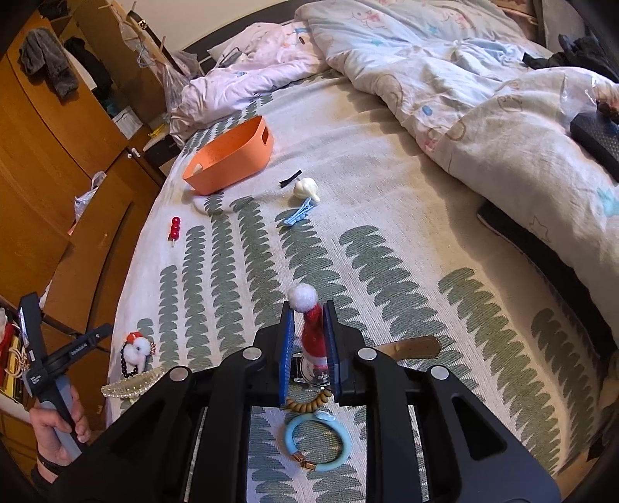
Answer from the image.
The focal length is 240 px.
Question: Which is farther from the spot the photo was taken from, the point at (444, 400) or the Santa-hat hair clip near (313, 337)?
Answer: The Santa-hat hair clip near (313, 337).

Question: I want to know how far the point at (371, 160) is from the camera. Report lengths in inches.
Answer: Around 13.2 in.

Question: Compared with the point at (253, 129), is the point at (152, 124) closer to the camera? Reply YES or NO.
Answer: NO.

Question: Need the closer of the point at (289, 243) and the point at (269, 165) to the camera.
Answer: The point at (289, 243).

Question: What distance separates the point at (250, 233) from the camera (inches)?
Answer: Around 13.7 in.

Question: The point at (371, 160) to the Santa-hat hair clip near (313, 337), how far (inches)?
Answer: Around 11.7 in.

